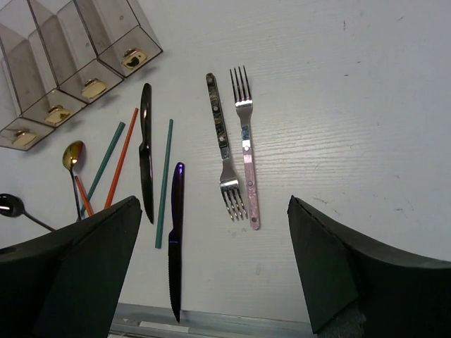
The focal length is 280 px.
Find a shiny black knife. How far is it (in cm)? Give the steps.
Pixel: (174, 253)
Edge pixels: (173, 312), (177, 163)
Apparent span = sqrt((177 - 173)**2 + (312 - 163)**2) = 149 px
Physical span ~ 20.2 cm
Distance = focal length * physical span / apparent span = 280 * 20.2 / 149 = 38.0 cm
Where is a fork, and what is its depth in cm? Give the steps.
Pixel: (242, 91)
Edge pixels: (238, 67), (259, 224)
Apparent span = sqrt((259 - 238)**2 + (224 - 67)**2) = 158 px
Physical span ~ 21.7 cm
Distance = focal length * physical span / apparent span = 280 * 21.7 / 158 = 38.5 cm
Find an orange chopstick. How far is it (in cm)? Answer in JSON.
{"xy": [135, 114], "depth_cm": 43.3}
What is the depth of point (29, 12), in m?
0.499
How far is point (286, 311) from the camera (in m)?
0.327
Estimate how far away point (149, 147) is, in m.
0.415
